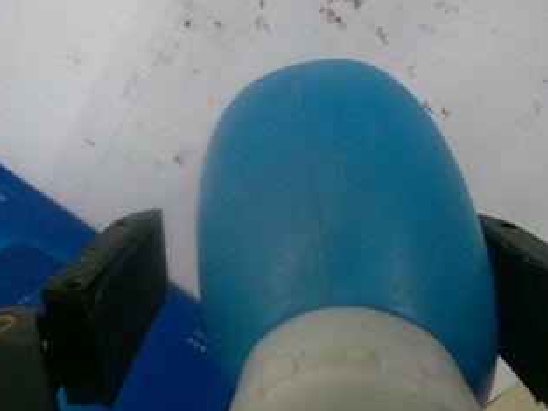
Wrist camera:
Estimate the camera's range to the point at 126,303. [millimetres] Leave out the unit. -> 81
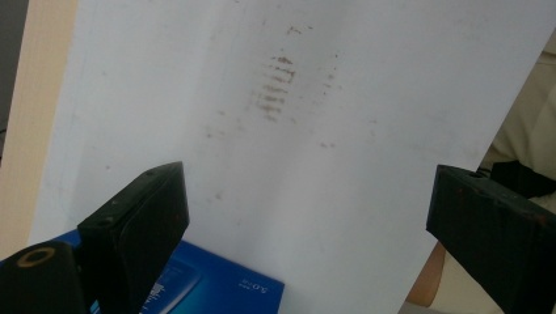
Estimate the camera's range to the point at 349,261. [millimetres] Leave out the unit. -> 344
